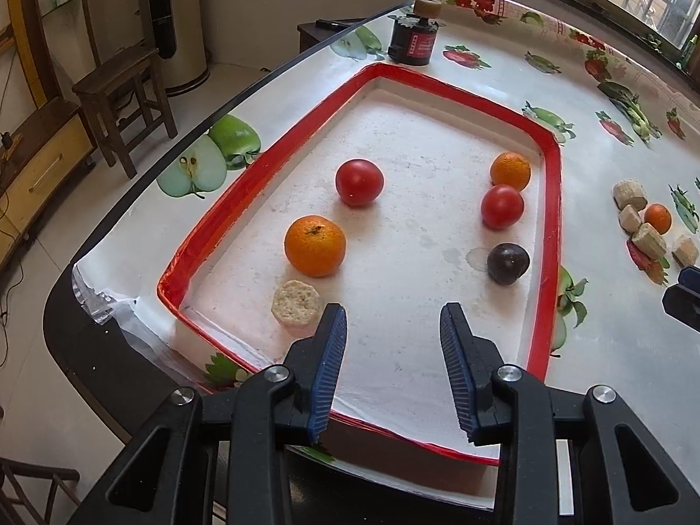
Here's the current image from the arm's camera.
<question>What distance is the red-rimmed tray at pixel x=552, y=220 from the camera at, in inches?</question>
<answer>The camera is 8.9 in from the red-rimmed tray at pixel x=552, y=220.</answer>
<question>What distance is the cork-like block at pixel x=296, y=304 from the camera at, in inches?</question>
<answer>The camera is 5.8 in from the cork-like block at pixel x=296, y=304.</answer>
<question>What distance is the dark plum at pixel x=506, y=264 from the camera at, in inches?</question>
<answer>The camera is 7.6 in from the dark plum at pixel x=506, y=264.</answer>
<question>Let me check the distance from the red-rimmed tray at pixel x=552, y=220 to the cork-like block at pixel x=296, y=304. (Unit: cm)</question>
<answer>Close to 19.1 cm.</answer>
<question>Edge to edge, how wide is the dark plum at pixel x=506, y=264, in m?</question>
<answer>That'd be about 0.029 m.</answer>
